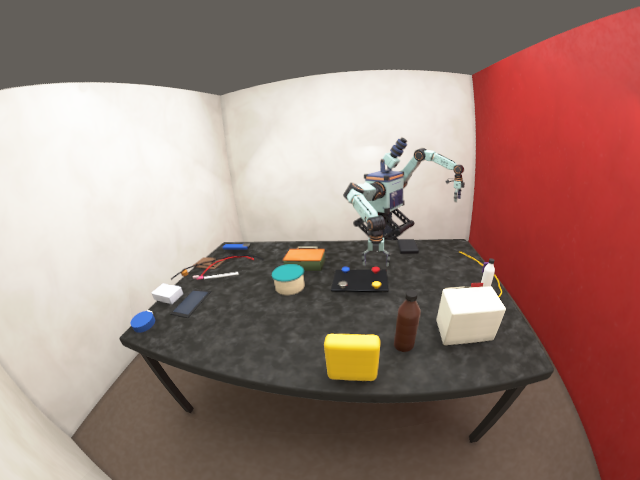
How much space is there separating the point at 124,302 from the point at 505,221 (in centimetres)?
365.4

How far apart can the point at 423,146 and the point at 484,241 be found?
4.601 feet

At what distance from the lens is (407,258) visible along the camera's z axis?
4.637ft

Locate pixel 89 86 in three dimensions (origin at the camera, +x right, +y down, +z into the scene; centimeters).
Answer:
(-177.3, -118.0, 102.5)

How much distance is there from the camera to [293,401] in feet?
4.292

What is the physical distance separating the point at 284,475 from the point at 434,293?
1.218m

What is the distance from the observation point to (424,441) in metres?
0.938

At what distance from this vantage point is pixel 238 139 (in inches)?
122.58

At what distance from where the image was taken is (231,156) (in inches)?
127.18

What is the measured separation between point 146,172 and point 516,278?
11.863ft

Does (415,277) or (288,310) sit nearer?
(288,310)

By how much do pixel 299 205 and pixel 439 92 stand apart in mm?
2404

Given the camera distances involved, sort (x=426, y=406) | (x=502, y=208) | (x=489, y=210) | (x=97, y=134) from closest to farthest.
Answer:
(x=426, y=406) < (x=97, y=134) < (x=502, y=208) < (x=489, y=210)

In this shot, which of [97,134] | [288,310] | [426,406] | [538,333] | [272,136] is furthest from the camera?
[272,136]

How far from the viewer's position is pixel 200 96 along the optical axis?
2.469 m

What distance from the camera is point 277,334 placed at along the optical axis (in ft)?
3.072

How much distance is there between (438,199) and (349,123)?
151.2cm

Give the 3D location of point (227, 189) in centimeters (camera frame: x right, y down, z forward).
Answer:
(-131.3, -71.7, 328.9)

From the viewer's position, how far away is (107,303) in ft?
4.567

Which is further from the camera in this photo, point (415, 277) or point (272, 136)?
point (272, 136)

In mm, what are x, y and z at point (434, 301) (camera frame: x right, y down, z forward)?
(520, 280, 1016)

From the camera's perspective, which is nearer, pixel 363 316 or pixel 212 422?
pixel 363 316

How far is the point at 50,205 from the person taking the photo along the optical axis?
91.2cm
